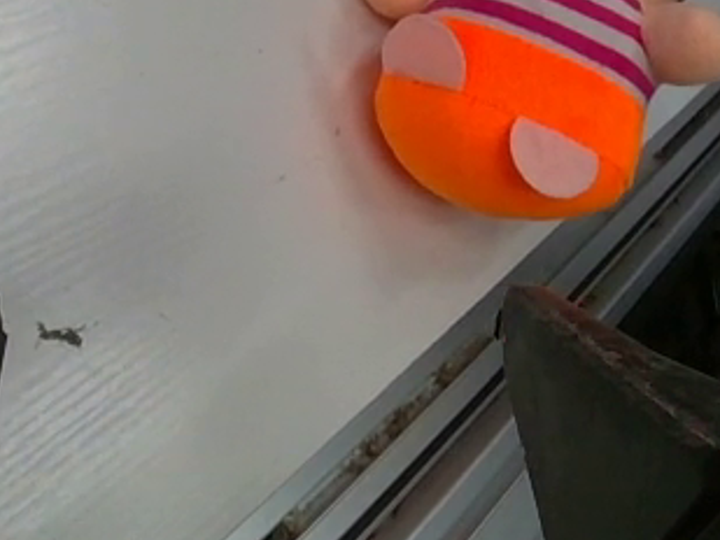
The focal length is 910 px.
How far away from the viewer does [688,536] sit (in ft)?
0.287

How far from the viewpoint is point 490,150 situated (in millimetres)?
271

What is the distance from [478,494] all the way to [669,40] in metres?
0.159

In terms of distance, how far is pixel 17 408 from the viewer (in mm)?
213

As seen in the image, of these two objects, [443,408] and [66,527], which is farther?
[443,408]

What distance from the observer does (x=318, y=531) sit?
0.271m

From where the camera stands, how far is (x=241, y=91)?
0.886 feet

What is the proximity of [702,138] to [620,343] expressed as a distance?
1.282 feet

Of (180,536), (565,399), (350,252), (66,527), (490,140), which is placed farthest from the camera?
(350,252)

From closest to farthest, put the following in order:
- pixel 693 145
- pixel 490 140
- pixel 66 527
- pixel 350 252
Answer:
pixel 66 527, pixel 490 140, pixel 350 252, pixel 693 145

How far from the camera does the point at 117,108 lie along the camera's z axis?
0.241 meters

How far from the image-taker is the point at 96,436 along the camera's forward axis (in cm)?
22.6

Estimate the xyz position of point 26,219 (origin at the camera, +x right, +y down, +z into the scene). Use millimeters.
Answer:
(-83, -12, 220)

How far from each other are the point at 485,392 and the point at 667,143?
187mm

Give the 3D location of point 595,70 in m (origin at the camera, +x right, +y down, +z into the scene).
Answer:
(0.070, -0.059, 0.274)

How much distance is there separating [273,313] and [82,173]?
0.230 ft

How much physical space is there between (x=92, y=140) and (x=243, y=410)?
86 mm

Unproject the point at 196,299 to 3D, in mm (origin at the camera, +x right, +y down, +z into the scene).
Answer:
(-45, 8, 251)

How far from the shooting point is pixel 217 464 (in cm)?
24.9

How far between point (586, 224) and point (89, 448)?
0.769 feet

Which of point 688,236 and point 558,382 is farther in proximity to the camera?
point 688,236

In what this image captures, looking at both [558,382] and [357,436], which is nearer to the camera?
[558,382]

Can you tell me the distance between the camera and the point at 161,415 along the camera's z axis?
239 mm
